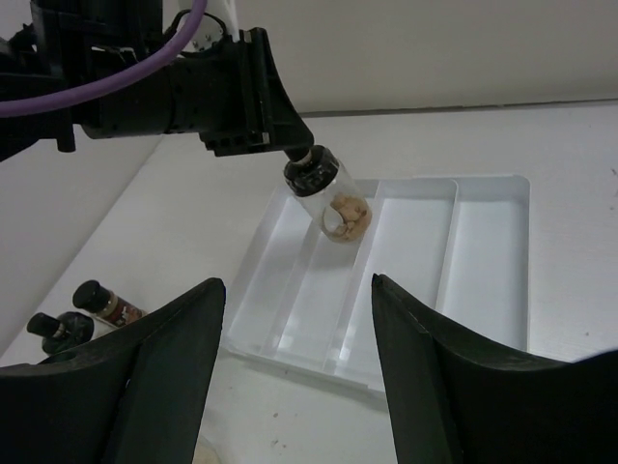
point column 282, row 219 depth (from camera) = 58.5 centimeters
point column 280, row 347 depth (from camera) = 46.1 centimeters
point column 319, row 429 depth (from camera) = 39.5 centimeters
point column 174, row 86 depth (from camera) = 26.7 centimeters
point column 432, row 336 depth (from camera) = 8.4 centimeters
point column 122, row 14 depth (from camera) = 22.7 centimeters
